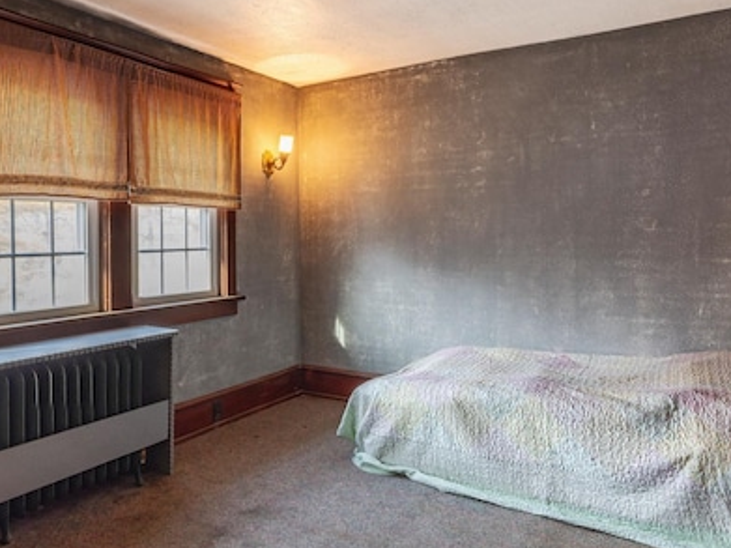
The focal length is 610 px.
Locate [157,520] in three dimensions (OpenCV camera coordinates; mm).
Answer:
(-952, 1127, 2722)

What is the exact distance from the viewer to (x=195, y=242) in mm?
4051

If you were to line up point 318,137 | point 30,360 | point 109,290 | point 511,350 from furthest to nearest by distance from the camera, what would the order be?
point 318,137
point 511,350
point 109,290
point 30,360

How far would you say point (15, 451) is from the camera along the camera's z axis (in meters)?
2.41

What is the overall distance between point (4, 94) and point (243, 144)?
1.92 meters

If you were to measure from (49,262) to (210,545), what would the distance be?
164 cm

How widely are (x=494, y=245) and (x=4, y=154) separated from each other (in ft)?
10.1

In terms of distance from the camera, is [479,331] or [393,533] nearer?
[393,533]

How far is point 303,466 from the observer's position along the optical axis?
3.47 metres

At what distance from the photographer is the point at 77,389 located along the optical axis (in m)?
2.72

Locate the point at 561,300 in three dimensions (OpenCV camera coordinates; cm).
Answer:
(123, 16, 418)

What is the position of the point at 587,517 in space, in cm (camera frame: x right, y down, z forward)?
(97, 109, 296)

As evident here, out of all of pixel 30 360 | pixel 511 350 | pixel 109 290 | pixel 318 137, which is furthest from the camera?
pixel 318 137

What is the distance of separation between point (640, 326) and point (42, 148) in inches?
140

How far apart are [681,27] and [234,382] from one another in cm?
354

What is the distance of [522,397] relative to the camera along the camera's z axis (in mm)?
3152

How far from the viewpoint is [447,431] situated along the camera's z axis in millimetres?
3256

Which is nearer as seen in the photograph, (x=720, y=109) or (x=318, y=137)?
(x=720, y=109)

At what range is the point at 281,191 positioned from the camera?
475 centimetres

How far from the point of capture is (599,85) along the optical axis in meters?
4.01

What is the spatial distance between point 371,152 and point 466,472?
2478 millimetres

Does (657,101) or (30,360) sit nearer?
(30,360)

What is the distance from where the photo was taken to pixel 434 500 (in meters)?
3.16
